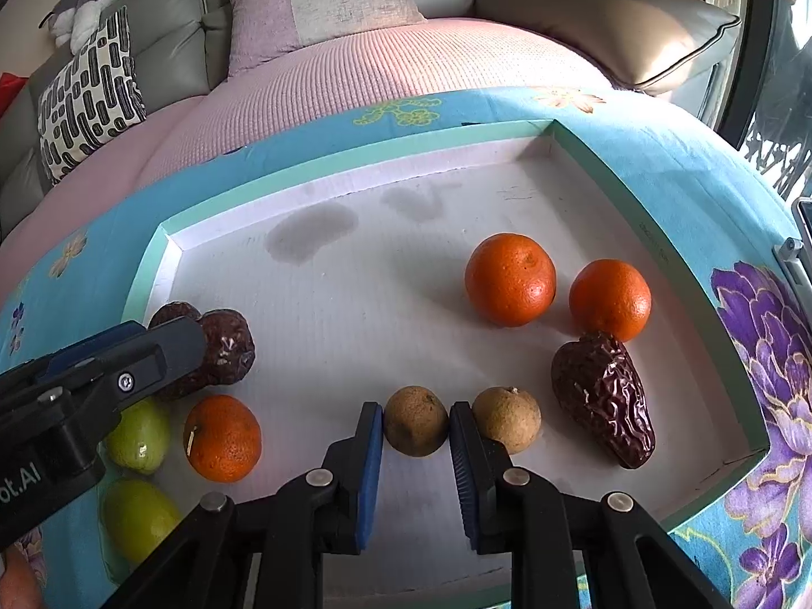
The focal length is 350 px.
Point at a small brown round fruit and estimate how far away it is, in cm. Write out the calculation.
Location: (415, 420)
Edges: (416, 386), (416, 456)
Span in the image = 456 - 386 = 70 px
True span ~ 2.5 cm
Depth = focal length * true span / span in the image = 350 * 2.5 / 70 = 12.5 cm
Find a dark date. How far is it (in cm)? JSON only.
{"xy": [597, 385], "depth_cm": 10.3}
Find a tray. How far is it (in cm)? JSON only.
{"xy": [343, 257], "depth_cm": 18.5}
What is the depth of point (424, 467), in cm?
12.5
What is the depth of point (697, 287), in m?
0.117
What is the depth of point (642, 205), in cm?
14.3
